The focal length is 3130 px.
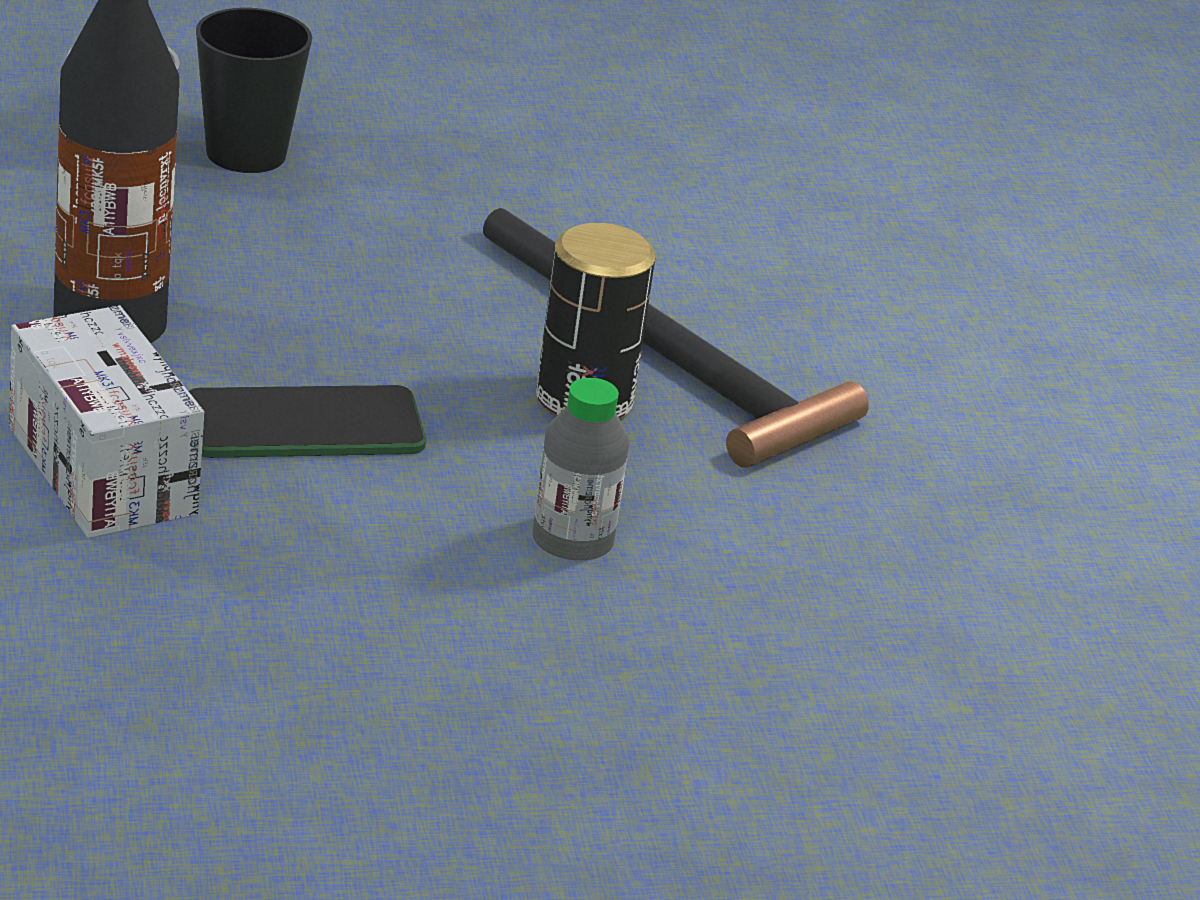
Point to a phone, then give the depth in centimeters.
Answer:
[309, 421], 202.7 centimeters

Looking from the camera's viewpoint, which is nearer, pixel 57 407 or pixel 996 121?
pixel 57 407

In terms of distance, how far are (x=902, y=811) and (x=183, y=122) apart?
882 mm

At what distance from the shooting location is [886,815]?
177.7cm

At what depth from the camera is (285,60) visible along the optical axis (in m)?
2.252

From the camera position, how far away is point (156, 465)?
1.901m

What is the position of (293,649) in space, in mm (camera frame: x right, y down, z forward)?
(-180, 117, 1838)

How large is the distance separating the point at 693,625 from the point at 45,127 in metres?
0.721

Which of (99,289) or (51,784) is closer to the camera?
(51,784)

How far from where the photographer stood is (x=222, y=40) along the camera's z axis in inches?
90.92

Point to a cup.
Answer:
(250, 85)

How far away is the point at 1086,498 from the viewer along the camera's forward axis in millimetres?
2078

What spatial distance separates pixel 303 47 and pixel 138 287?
11.41 inches

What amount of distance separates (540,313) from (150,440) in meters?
0.391

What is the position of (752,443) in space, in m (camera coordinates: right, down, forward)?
(0.100, -0.004, 2.043)

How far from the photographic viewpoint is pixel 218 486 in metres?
1.968

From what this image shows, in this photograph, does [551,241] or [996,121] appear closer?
[551,241]

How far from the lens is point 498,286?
221.5 cm

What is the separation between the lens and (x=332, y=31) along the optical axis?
251.8 centimetres
